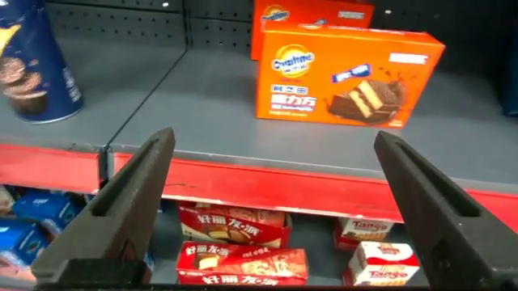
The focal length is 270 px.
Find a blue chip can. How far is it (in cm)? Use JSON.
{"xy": [40, 90], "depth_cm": 26.4}
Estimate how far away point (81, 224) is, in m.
0.072
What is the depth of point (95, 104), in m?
0.316
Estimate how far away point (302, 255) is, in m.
0.489
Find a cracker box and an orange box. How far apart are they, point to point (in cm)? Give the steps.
Cracker box: at (213, 263), depth ~ 47.1 cm
Orange box: at (344, 75), depth ~ 27.2 cm
Gap in the image plane ~ 32.7 cm
Depth gap = 47.1 - 27.2 = 19.9 cm
Total distance = sqrt(gap in the image plane**2 + depth gap**2) = sqrt(32.7**2 + 19.9**2) = 38.3 cm
